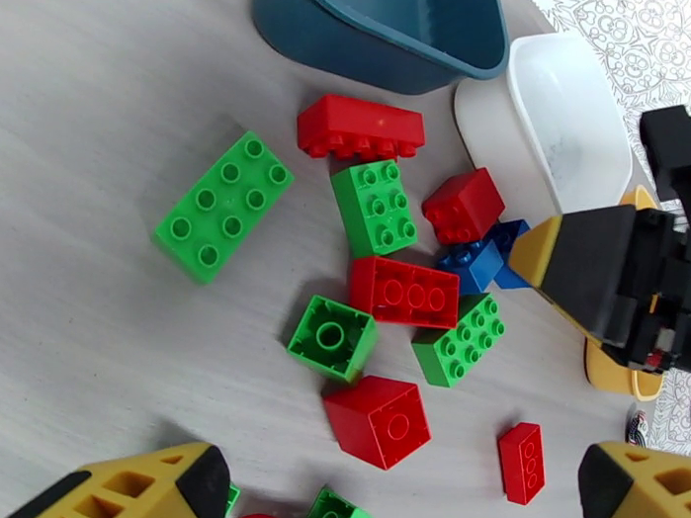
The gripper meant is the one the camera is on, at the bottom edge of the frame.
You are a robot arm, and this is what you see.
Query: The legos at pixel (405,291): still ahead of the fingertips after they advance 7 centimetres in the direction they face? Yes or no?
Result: yes
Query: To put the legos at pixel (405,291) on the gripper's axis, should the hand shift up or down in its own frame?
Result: down
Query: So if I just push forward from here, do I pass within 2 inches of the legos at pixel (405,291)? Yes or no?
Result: yes
